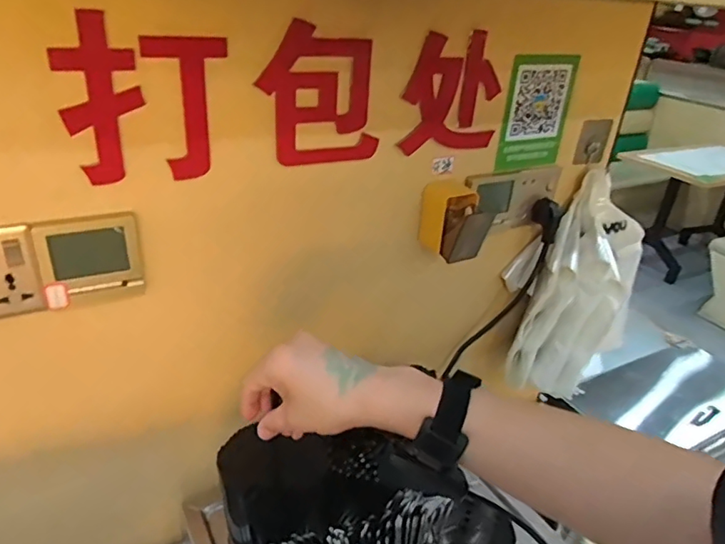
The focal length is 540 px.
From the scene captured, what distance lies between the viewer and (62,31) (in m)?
0.43

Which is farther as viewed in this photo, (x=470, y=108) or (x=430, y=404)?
(x=470, y=108)

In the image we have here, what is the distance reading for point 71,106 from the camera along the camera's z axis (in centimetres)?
45.6

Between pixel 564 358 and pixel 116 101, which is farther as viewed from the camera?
pixel 564 358

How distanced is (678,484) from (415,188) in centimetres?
44.5

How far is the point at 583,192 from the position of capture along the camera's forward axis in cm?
83.2

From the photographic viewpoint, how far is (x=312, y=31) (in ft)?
1.74

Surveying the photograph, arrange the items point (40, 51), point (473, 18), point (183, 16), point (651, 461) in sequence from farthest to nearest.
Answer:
point (473, 18), point (183, 16), point (40, 51), point (651, 461)

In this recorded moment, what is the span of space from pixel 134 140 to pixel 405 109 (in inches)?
11.73

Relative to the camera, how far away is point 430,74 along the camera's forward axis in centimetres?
62.1

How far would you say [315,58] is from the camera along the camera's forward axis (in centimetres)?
54.4

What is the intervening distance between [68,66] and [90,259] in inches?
6.74

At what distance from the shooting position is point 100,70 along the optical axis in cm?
45.6

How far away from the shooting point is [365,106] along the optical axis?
1.946 ft

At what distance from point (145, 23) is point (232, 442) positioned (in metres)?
0.43

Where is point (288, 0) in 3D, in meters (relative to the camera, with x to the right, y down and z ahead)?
(-0.069, -0.253, 0.504)

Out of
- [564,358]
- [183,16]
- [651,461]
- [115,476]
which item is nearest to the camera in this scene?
[651,461]

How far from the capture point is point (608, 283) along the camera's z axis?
0.80 m

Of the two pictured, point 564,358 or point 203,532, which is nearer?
point 203,532

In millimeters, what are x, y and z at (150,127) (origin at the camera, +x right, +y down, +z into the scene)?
(-195, -133, 498)

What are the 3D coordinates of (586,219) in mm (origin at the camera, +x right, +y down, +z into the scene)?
(342, -80, 823)

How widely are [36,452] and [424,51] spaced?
0.63 meters

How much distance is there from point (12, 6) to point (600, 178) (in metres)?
0.77
